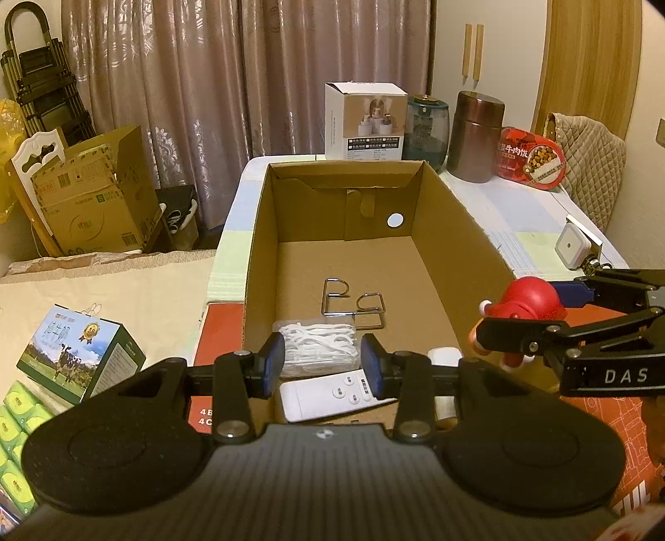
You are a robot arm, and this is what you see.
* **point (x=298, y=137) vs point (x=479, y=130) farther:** point (x=298, y=137)
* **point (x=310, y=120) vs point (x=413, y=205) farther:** point (x=310, y=120)
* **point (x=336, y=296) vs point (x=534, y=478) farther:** point (x=336, y=296)
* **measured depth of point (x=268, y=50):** 44.7 inches
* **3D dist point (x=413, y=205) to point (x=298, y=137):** 45.3 inches
